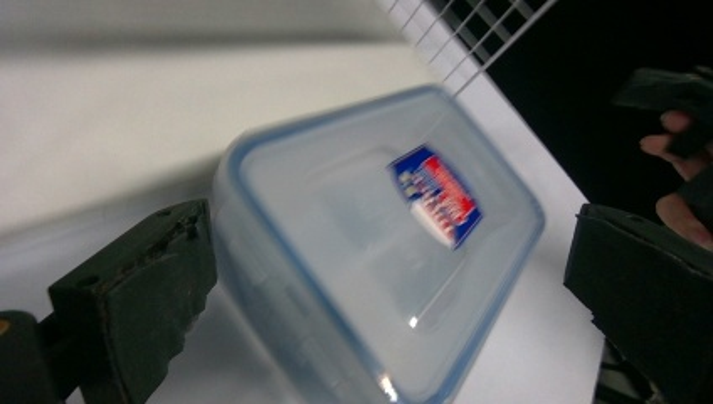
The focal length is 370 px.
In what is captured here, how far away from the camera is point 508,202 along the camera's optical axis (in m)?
0.225

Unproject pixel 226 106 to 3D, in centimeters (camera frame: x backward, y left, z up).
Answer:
(-22.1, 7.9, 5.8)

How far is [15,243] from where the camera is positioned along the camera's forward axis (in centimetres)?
14.0

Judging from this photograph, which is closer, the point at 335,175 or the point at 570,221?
the point at 335,175

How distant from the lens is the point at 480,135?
25.2 centimetres

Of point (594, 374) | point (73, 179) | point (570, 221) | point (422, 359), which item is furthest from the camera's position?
point (570, 221)

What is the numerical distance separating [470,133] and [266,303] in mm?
177

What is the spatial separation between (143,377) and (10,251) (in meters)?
0.121

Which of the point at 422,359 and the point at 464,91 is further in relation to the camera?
the point at 464,91

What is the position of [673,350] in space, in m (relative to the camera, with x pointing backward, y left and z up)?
(-0.064, -0.056, -0.026)

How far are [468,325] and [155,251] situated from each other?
12.8 centimetres

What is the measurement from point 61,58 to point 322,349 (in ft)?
0.621

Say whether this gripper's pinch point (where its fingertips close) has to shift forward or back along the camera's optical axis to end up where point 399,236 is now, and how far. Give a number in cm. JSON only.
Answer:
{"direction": "forward", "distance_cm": 4.5}

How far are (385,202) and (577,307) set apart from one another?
0.275 m

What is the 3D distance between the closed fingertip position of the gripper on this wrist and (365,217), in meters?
0.040

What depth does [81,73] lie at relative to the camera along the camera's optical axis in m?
0.181

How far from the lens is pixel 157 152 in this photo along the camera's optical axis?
0.598ft

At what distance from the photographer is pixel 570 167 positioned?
601 mm

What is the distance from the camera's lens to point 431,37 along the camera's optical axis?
1.557 feet

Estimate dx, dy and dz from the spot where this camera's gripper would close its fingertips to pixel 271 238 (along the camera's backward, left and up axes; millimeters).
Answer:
(-13, 39, -10)

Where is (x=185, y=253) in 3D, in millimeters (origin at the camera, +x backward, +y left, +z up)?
(-77, 36, -11)

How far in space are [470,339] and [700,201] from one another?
0.231 meters

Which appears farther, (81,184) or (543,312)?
(543,312)

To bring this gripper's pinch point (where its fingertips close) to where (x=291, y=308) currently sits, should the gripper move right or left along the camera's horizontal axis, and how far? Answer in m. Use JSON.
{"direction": "left", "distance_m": 0.032}

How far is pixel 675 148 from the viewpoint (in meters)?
0.254

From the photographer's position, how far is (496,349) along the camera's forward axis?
252mm

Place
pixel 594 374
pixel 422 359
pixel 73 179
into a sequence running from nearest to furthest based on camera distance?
pixel 422 359 → pixel 73 179 → pixel 594 374
